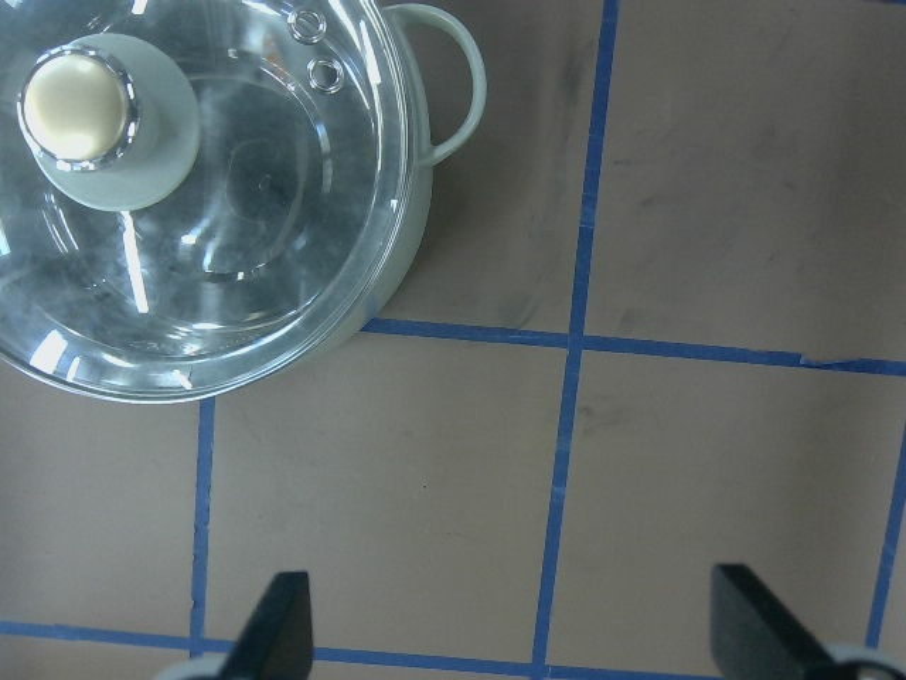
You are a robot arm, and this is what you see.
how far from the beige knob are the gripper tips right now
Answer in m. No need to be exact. 0.22
